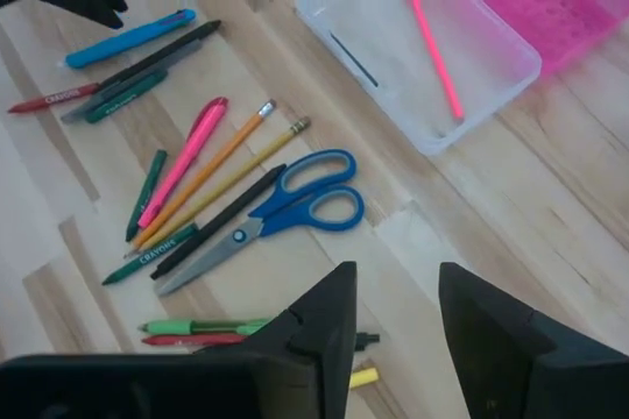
Relative to the green crayon at (147, 258), is steering to the left a move away from or toward it?
A: away from B: toward
B
With pixel x growing to the right, is the x of the red crayon at (47, 99) minus the x of the green crayon at (147, 258) negative or positive?
A: positive B: negative
B
Using the usual image convention with the origin at the top-left corner, which has a greater row index: the green crayon at (147, 258) or the red crayon at (47, 99)?
A: the green crayon B: the red crayon
A
